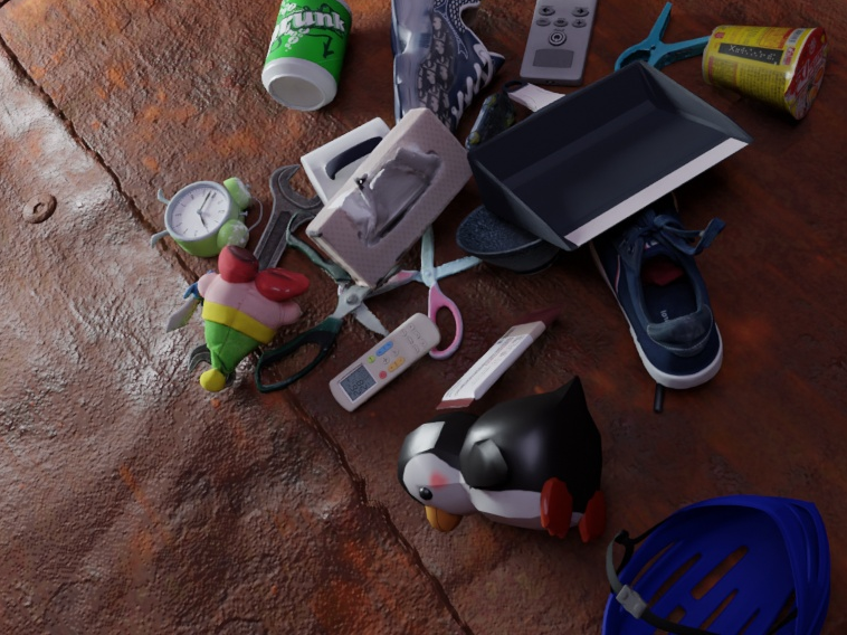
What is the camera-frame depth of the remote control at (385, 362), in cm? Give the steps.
Opposite edges: (335, 400), (434, 322)
Real size parallel to the image plane ~ 12.8 cm
Size in pixels = sqrt((434 - 335)**2 + (400 - 322)**2) = 126 px
Focal length ~ 1030 px
Depth = focal length * real size / size in pixels = 1030 * 12.8 / 126 = 104.6 cm
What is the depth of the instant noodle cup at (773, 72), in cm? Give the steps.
Opposite edges: (702, 66), (826, 66)
Real size parallel to the image plane ~ 13.6 cm
Size in pixels = 826 - 702 = 124 px
Depth = focal length * real size / size in pixels = 1030 * 13.6 / 124 = 113.0 cm
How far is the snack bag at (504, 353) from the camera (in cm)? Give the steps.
Opposite edges: (448, 409), (549, 309)
Real size parallel to the image plane ~ 13.9 cm
Size in pixels = sqrt((549 - 448)**2 + (409 - 309)**2) = 142 px
Depth = focal length * real size / size in pixels = 1030 * 13.9 / 142 = 100.8 cm
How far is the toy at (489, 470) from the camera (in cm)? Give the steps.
Opposite edges: (399, 459), (602, 459)
Real size parallel to the image plane ~ 18.5 cm
Size in pixels = 602 - 399 = 203 px
Depth = focal length * real size / size in pixels = 1030 * 18.5 / 203 = 93.9 cm
